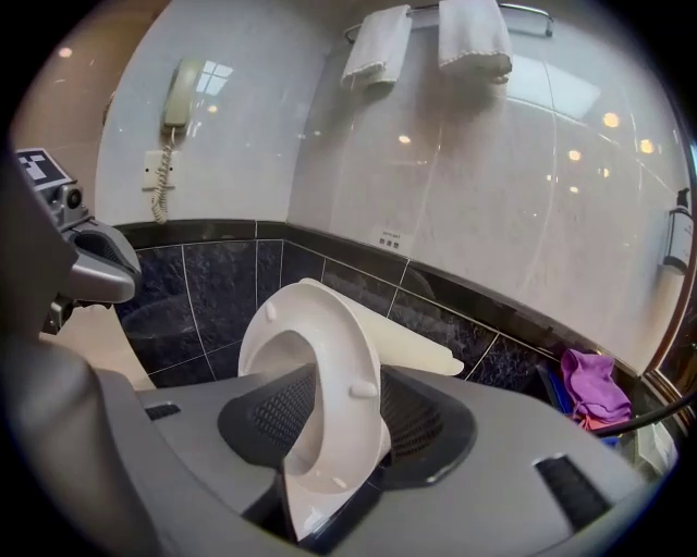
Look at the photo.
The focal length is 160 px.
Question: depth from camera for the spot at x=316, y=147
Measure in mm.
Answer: 416

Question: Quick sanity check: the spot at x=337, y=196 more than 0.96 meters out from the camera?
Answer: Nope

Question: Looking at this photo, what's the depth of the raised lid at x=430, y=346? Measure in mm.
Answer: 290

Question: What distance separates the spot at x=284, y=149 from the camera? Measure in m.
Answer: 0.428

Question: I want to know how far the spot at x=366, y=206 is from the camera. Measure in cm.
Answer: 36.6

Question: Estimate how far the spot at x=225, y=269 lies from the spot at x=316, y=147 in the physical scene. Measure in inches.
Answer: 18.7

